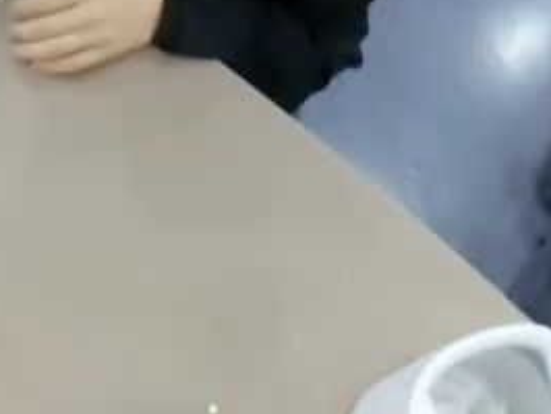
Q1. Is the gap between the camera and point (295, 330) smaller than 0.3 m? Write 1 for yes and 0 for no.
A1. 0

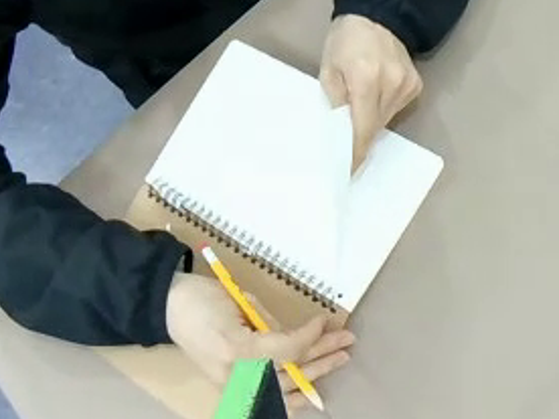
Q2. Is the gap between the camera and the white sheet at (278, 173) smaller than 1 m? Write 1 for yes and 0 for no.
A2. 1

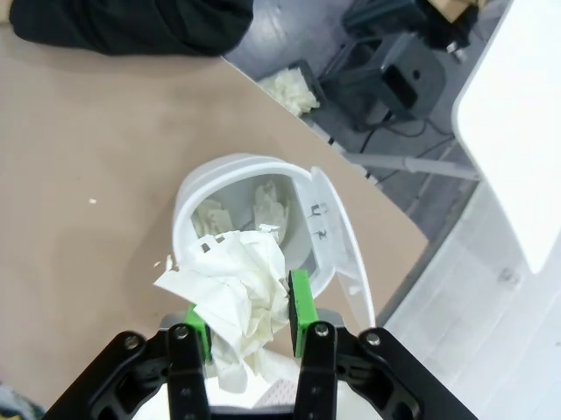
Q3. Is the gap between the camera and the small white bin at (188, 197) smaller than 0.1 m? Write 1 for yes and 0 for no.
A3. 0

